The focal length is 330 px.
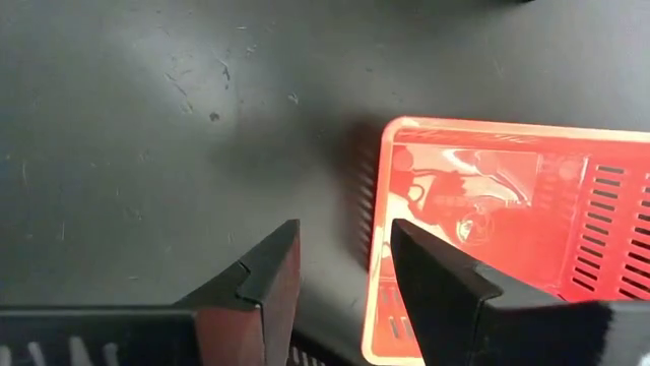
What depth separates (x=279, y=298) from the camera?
0.073 m

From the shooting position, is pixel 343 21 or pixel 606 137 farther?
pixel 343 21

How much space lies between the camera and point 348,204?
200mm

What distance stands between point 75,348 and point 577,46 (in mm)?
243

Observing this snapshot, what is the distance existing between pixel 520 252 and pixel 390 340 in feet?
0.348

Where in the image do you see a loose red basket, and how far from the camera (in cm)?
[498, 244], 20.6 cm

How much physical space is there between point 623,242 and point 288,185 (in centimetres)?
19.1

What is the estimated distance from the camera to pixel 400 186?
0.649ft

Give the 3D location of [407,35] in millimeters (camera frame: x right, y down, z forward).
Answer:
(47, -81, 180)

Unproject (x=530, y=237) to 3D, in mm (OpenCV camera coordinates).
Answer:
(130, 35, 205)

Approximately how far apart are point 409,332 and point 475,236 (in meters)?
0.075

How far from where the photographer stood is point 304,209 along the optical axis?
0.657 feet

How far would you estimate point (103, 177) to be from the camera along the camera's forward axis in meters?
0.194

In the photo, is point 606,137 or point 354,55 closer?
point 606,137

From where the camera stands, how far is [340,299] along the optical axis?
21.3cm

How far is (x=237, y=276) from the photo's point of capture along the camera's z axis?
0.068 m

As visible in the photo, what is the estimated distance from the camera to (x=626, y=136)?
0.140 meters
